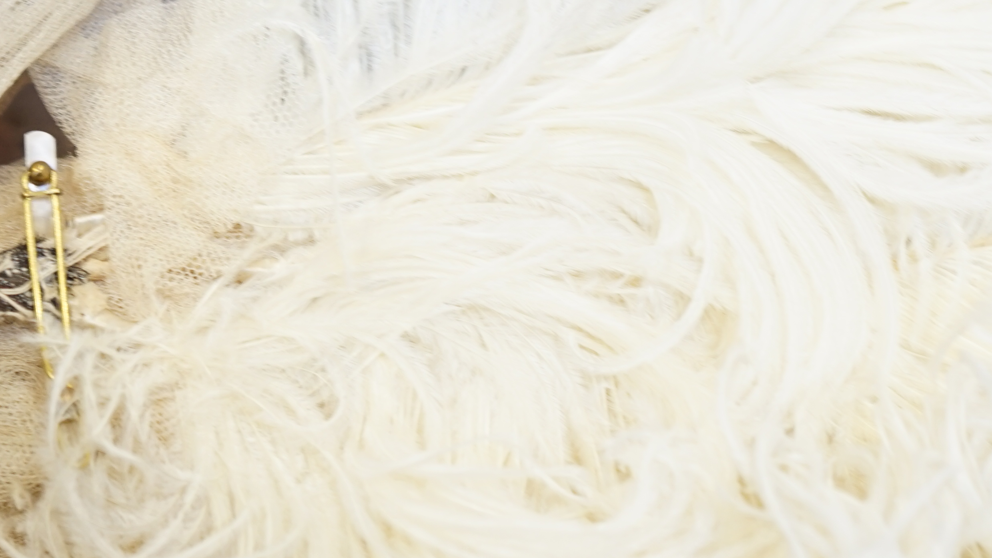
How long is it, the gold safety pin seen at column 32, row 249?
Approximately 3.1 cm.

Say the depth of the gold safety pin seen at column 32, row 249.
Approximately 22.5 cm.

